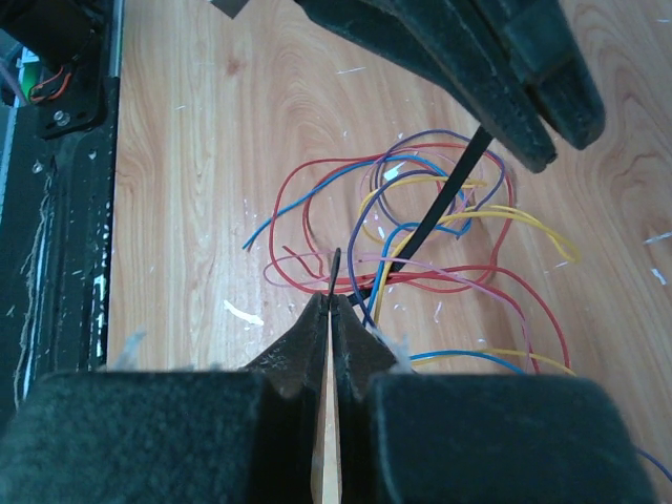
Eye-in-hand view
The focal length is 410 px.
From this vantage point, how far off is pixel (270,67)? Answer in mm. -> roughly 330mm
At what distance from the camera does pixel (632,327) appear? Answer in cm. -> roughly 21.2cm
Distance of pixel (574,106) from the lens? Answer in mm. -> roughly 64mm
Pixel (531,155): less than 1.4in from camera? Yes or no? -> no
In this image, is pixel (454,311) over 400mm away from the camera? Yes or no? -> no
